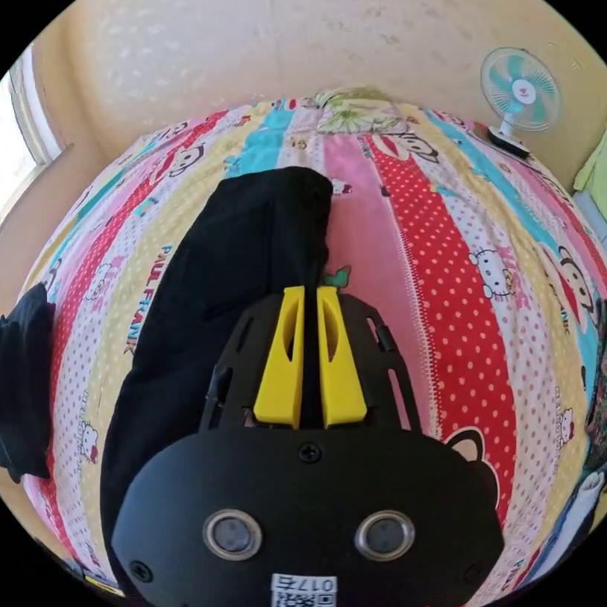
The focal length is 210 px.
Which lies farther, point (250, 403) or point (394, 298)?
point (394, 298)

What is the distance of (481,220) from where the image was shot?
0.242m

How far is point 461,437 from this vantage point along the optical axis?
0.471 feet

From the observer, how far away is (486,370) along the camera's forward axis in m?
0.162

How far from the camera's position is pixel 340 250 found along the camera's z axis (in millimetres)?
246

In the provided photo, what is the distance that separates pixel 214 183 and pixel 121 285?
0.823 ft

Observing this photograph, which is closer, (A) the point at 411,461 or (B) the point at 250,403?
(A) the point at 411,461

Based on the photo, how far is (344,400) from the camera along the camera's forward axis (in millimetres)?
64

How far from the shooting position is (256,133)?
0.448 meters

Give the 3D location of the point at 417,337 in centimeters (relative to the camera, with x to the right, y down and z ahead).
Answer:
(11.5, 3.6, 19.0)

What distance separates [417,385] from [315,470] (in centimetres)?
16.9

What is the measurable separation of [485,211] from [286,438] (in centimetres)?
42.3

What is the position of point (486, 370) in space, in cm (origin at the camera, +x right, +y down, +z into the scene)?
(19.2, 7.4, 16.2)

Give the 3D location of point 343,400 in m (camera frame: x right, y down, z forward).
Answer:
(0.013, 0.032, 0.064)

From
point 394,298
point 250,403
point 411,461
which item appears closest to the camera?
point 411,461

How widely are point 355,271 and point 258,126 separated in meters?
0.588

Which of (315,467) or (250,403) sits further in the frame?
(250,403)

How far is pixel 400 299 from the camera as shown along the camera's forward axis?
0.210 m

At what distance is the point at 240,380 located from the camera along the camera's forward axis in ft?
0.232

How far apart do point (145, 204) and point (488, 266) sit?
0.645m

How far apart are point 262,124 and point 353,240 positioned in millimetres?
549

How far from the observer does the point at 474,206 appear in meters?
0.258

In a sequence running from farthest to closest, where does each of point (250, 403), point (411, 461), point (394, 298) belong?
1. point (394, 298)
2. point (250, 403)
3. point (411, 461)
